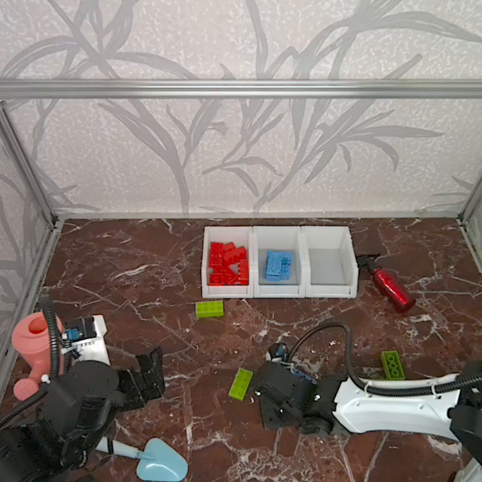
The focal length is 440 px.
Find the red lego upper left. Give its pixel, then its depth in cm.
(231, 268), 109.3 cm
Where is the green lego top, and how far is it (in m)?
(203, 310), 1.018 m
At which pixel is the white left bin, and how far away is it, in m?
(237, 235), 1.106 m
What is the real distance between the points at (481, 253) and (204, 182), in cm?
78.3
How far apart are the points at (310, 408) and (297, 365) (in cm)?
30.4
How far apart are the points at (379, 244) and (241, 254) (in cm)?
37.5
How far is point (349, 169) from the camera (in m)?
1.166
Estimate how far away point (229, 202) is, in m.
1.240
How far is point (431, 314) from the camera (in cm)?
102.8
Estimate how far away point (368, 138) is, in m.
1.087
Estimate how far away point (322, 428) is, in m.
0.624
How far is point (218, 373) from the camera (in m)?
0.935
